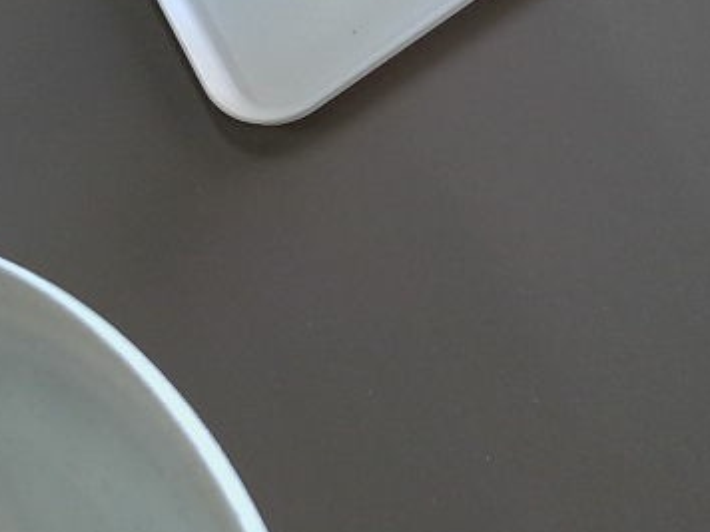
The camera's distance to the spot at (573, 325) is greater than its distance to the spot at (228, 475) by 0.18 m.
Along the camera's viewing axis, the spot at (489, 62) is 0.36 m out.
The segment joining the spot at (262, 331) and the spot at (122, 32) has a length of 0.15 m.
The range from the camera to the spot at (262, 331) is 0.37 m.
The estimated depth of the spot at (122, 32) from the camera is 0.41 m.
